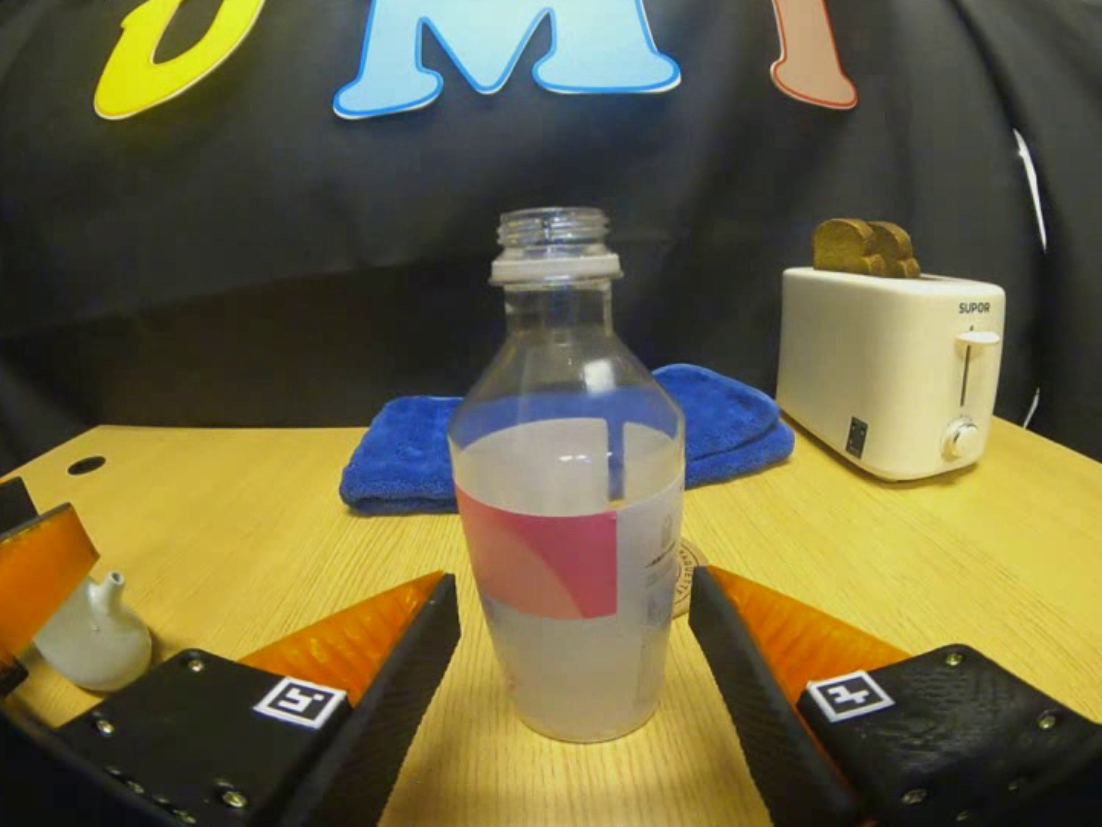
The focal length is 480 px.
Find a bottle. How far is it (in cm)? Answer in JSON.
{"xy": [563, 437], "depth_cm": 9.5}
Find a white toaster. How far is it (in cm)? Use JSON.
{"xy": [890, 343], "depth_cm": 27.9}
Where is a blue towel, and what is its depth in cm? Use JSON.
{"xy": [732, 430], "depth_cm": 35.2}
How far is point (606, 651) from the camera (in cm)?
10.6
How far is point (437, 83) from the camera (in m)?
0.399
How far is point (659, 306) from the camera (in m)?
0.494
